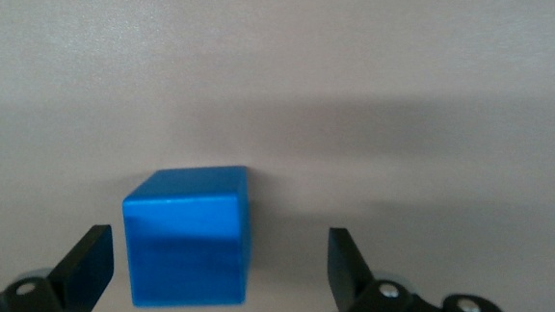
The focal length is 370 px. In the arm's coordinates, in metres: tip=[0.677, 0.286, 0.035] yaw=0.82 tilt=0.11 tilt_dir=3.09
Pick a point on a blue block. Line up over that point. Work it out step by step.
Blue block: pixel (187, 235)
Spot straight below the gripper: (224, 237)
Offset right in the picture ~ -0.014 m
Offset up in the picture ~ 0.005 m
Picture right, in the arm's axes = (cos(yaw), sin(yaw)) = (cos(0.82), sin(0.82)) = (0.682, 0.731)
Picture up, in the arm's axes = (-sin(yaw), cos(yaw)) = (-0.731, 0.682)
Move = offset right * picture right + offset up * picture up = -0.014 * (0.682, 0.731) + 0.005 * (-0.731, 0.682) = (-0.013, -0.007) m
Target = tip + move = (0.677, 0.286) + (-0.013, -0.007) = (0.664, 0.279) m
Length of the move = sqrt((-0.013)**2 + (-0.007)**2) = 0.015 m
Lined up to begin with (within 0.02 m)? 0.015 < 0.02, so yes
